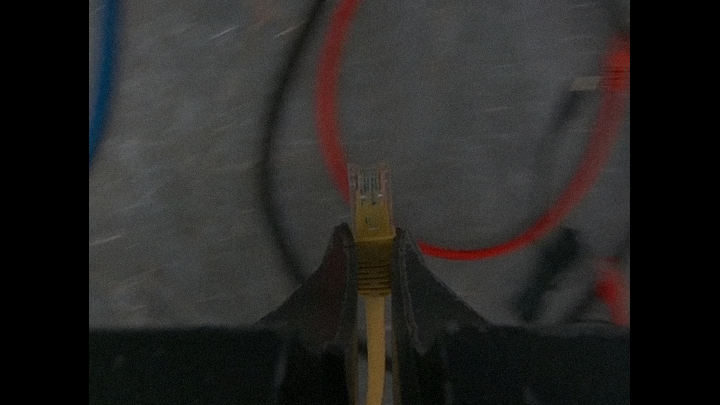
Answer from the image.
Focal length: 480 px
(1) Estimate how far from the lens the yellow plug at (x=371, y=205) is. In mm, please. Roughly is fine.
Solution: 133mm
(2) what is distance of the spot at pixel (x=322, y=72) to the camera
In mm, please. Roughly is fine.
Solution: 218mm
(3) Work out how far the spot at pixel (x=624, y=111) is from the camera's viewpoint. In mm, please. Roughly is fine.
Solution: 281mm
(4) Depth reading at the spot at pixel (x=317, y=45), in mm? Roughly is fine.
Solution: 214mm
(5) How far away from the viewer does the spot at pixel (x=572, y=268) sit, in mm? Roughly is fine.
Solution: 289mm
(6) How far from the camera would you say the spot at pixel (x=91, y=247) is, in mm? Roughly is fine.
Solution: 209mm
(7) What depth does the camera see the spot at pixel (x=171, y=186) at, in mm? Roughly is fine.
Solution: 212mm
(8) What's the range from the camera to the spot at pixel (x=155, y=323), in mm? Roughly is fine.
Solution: 227mm
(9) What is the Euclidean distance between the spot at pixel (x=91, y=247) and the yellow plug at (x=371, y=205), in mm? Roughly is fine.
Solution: 141mm
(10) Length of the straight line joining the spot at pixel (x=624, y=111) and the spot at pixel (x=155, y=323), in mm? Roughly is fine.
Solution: 285mm
